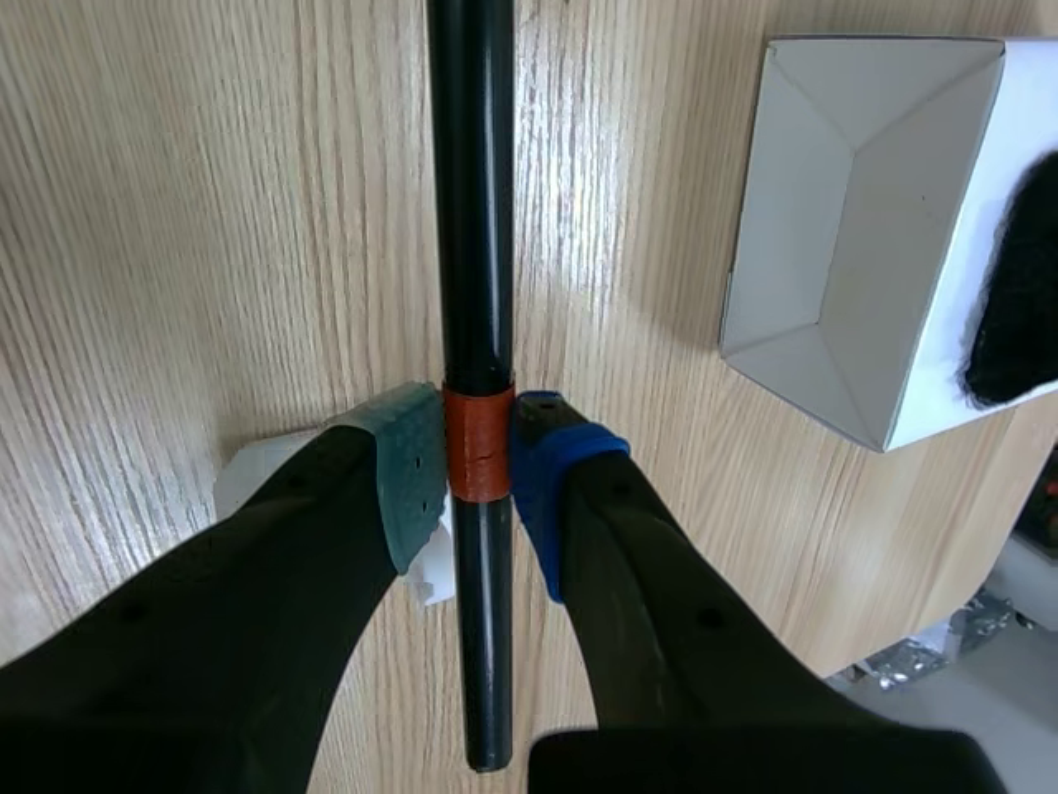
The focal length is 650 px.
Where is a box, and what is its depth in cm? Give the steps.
Location: (876, 232)
Edge pixels: (855, 442), (920, 37)
Span in pixels = √((920 - 855)² + (442 - 37)²) = 410 px
Real span ≈ 11.3 cm
Depth = focal length × real span / span in pixels = 650 × 11.3 / 410 = 17.9 cm
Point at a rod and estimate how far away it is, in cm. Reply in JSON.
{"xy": [475, 248], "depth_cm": 9.2}
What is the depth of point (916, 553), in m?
0.431
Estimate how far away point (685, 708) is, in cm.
5.5
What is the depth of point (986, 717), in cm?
196.5
